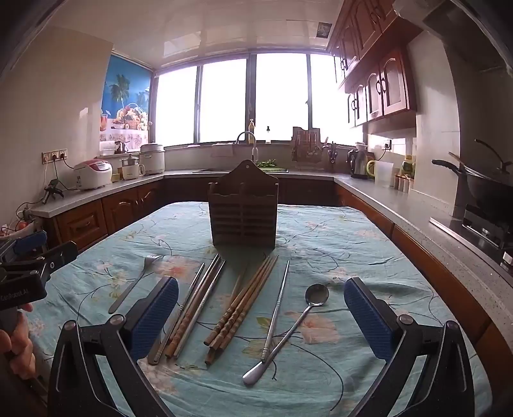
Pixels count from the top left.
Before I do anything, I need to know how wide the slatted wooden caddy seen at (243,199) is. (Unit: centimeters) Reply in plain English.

The estimated width of the slatted wooden caddy seen at (243,199) is 13.5 centimeters.

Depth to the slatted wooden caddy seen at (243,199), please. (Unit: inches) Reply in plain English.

Seen from the camera, the slatted wooden caddy seen at (243,199) lies at a depth of 14.7 inches.

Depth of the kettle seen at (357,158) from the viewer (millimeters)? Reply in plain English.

From the lens, the kettle seen at (357,158) is about 1283 millimeters away.

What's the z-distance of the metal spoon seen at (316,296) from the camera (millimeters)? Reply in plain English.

Seen from the camera, the metal spoon seen at (316,296) lies at a depth of 249 millimeters.

